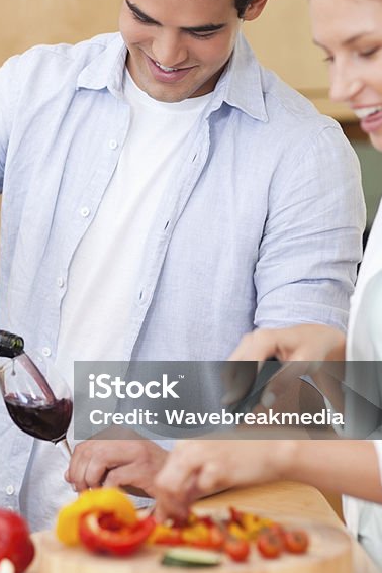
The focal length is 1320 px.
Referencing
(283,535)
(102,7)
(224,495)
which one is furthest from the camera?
(102,7)

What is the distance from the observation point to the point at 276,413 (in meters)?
1.38

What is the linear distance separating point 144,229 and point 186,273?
0.28 feet

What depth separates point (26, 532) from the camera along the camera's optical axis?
4.02 feet

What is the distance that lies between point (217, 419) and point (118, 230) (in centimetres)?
34

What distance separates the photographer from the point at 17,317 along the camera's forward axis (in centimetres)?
191

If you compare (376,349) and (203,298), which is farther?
(203,298)

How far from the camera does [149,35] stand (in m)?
1.68

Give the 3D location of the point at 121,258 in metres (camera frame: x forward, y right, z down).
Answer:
(1.84, -0.10, -0.04)

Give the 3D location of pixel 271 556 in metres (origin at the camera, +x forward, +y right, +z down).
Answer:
(1.18, 0.07, 0.24)

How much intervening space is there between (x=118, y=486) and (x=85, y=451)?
55mm

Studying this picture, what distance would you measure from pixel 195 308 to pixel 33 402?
440 millimetres

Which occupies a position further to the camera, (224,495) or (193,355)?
(193,355)

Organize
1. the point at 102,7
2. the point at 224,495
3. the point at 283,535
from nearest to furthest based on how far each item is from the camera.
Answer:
the point at 283,535 → the point at 224,495 → the point at 102,7

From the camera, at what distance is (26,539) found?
3.99 feet

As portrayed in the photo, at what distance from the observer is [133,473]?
58.7 inches

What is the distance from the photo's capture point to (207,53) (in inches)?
67.4

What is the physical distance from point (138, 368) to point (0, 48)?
120 cm

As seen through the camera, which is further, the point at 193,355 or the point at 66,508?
the point at 193,355

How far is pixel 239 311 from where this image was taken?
71.6 inches

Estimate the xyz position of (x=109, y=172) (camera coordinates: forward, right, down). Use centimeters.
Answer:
(185, -11, -16)

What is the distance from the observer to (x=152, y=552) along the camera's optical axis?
1.19 m

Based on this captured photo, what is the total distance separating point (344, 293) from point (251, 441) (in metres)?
0.59
